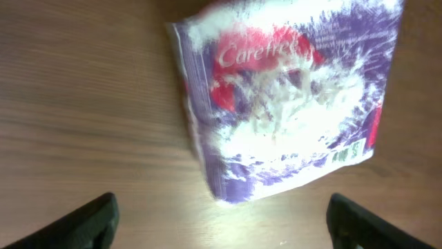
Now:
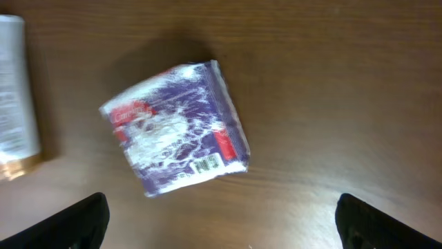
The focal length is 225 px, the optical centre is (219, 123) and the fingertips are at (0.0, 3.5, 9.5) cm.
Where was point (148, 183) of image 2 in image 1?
[242, 186]
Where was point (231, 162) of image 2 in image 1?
[368, 151]
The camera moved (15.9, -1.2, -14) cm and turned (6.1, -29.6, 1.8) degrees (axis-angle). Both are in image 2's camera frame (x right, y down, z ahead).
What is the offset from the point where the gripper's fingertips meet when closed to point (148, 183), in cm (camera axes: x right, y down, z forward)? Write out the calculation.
Same point in image 1: (242, 186)
Lens distortion: small
With the camera's turn undone = (242, 186) rotated by (-6.1, 29.6, -1.8) degrees = (387, 228)
Disparity in x = 387 - 148 = 239 px
Pixels from centre = 387 - 219 = 168 px
Depth = (focal length * move right - pixels from centre * move ahead) / disparity = (225 * 15.9 - 168 * (-14)) / 239 = (3577.5 - (-2352)) / 239 = 5929.5 / 239 = 24.8 cm
Right of the camera = (x - centre x) * depth / focal length = (148 - 219) * 24.8 / 225 = -7.8 cm
Down from the camera = (y - centre y) * depth / focal length = (183 - 123) * 24.8 / 225 = 6.6 cm
From the fingertips = (right, down, depth) - fingertips = (-7.8, 6.6, 24.8) - (0.0, 3.5, 9.5) = (-7.8, 3.1, 15.3) cm
Between the fingers? no
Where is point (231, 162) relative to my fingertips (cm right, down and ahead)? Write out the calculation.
Same point in image 1: (368, 151)
Lens distortion: small
With the camera's turn undone = (368, 151) rotated by (-6.1, 29.6, -1.8) degrees = (678, 200)
Disparity in x = 678 - 231 = 447 px
Pixels from centre = 678 - 219 = 459 px
Depth = (focal length * move right - pixels from centre * move ahead) / disparity = (225 * 15.9 - 459 * (-14)) / 447 = (3577.5 - (-6426)) / 447 = 10003.5 / 447 = 22.4 cm
Right of the camera = (x - centre x) * depth / focal length = (231 - 219) * 22.4 / 225 = 1.2 cm
Down from the camera = (y - centre y) * depth / focal length = (162 - 123) * 22.4 / 225 = 3.9 cm
From the fingertips = (right, down, depth) - fingertips = (1.2, 3.9, 22.4) - (0.0, 3.5, 9.5) = (1.2, 0.4, 12.9) cm
Between the fingers? no
